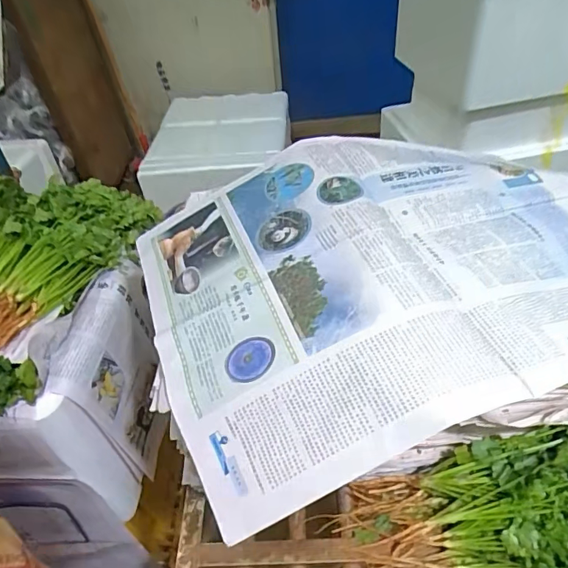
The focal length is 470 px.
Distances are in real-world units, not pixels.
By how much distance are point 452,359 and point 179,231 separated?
1.157ft

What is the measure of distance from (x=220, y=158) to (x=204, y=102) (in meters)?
0.818

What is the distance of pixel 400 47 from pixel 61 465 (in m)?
1.546

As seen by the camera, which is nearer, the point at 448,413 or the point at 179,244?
the point at 448,413

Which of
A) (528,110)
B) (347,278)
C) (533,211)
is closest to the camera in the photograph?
(347,278)

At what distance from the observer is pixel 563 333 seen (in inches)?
14.79

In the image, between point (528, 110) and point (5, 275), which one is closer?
point (5, 275)

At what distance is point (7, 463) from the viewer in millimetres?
562

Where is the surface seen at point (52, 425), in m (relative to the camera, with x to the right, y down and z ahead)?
(-0.264, 0.164, 0.528)

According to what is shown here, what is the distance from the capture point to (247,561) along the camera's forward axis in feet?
1.580

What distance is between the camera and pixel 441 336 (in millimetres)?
362

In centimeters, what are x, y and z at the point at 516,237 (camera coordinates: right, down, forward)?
(23.8, -4.5, 47.5)

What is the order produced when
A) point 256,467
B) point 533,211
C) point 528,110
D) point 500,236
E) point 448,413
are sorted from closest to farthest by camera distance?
point 448,413 < point 256,467 < point 500,236 < point 533,211 < point 528,110

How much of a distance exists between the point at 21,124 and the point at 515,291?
2.324 meters

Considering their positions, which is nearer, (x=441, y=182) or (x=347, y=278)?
(x=347, y=278)

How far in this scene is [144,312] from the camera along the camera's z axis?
734 millimetres

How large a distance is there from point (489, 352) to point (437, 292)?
2.75 inches

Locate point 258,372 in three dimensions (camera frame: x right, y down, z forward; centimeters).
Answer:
(-2.0, 7.5, 38.3)

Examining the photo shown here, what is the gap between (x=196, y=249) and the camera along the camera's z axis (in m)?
0.525

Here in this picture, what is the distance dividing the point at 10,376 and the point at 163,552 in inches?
31.33

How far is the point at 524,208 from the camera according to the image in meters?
0.521

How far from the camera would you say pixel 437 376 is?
0.333m

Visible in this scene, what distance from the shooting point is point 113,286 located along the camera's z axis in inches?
26.73
